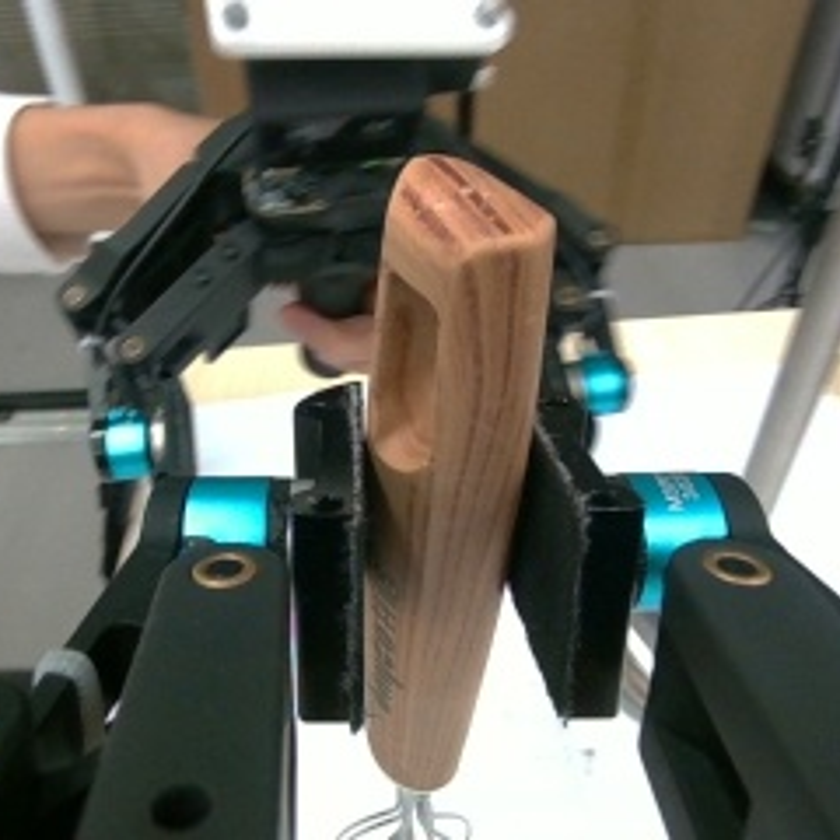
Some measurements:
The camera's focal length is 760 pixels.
grip width for the wooden handle - 16 millimetres
depth to the wooden handle - 71 millimetres
